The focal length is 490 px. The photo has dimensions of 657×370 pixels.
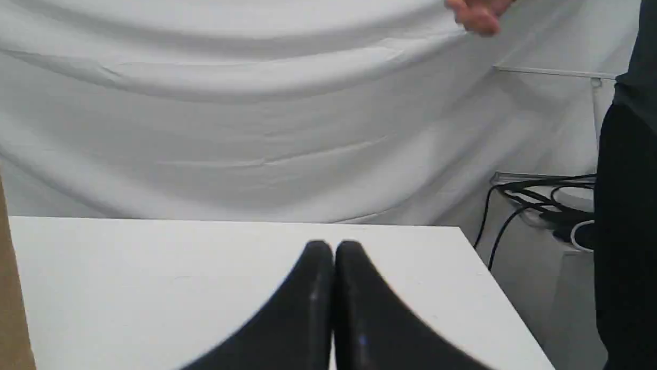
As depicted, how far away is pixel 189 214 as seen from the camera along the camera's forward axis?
4.100 ft

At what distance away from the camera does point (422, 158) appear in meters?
1.237

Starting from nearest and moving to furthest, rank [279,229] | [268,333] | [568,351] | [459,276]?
[268,333]
[459,276]
[279,229]
[568,351]

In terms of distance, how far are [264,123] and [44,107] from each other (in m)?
0.468

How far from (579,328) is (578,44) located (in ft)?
2.190

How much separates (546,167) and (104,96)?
111.3cm

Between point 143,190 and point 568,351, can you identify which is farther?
point 143,190

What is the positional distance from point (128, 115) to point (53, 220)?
45.5cm

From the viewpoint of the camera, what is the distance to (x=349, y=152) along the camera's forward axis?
3.948 feet

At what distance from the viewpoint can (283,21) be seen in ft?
3.280

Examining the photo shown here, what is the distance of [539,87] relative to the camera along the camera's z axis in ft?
4.003

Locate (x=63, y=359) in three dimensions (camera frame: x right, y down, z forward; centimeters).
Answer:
(-22.9, 15.0, 43.4)

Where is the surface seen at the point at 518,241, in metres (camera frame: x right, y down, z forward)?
(0.428, 0.126, 1.099)

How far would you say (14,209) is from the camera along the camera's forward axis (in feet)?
3.860

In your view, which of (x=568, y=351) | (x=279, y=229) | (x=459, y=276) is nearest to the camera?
(x=459, y=276)

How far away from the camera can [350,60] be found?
1052mm

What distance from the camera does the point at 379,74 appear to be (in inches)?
42.36

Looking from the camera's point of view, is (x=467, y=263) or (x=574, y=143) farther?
(x=574, y=143)

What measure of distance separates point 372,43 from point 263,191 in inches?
18.09

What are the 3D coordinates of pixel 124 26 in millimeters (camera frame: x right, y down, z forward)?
(-415, -322, 982)

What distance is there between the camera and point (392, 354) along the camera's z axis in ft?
0.224

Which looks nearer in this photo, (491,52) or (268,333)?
(268,333)

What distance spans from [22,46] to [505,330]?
3.370 ft
